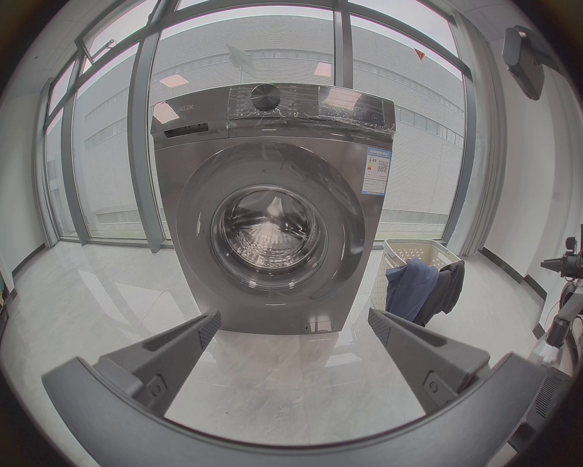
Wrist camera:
In this image, the depth of the spot at pixel (254, 309) is roughly 517 mm.
The depth at the spot at pixel (273, 122) is 280 mm.
The spot at pixel (306, 118) sits 273 mm from the camera.
